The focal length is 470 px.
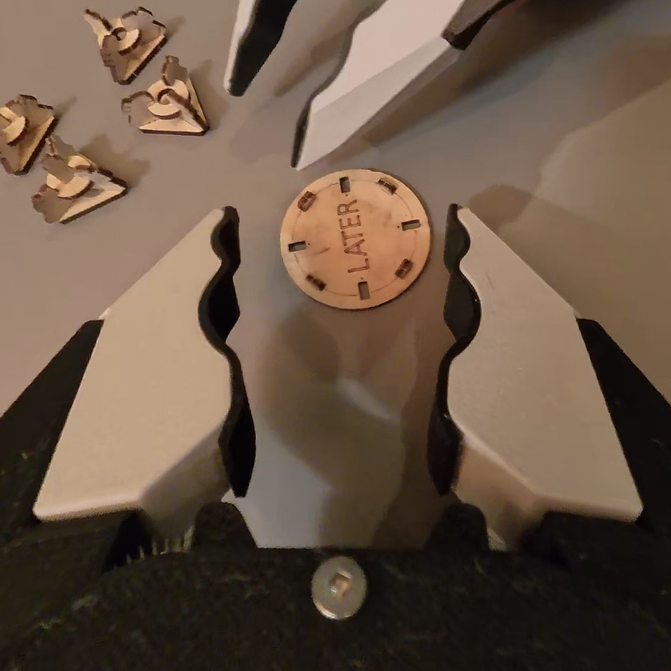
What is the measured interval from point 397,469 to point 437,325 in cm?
4.6

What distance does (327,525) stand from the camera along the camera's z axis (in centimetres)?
15.1

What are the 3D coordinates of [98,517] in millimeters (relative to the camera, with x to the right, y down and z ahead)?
(-30, 23, 66)

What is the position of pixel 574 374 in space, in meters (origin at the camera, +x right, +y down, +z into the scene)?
(0.041, 0.006, 0.082)

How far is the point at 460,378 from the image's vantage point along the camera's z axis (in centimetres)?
8.1

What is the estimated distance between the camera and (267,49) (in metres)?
0.147

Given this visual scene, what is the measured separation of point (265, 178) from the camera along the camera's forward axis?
0.173 m

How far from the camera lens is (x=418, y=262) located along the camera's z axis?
157mm

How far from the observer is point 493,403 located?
0.254ft

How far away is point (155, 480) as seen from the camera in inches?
2.70

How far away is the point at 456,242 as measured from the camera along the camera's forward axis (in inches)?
4.88

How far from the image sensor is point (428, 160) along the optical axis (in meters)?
0.166

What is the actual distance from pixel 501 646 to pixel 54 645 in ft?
0.143

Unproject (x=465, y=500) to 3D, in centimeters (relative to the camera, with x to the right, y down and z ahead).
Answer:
(2.1, 2.5, 7.8)
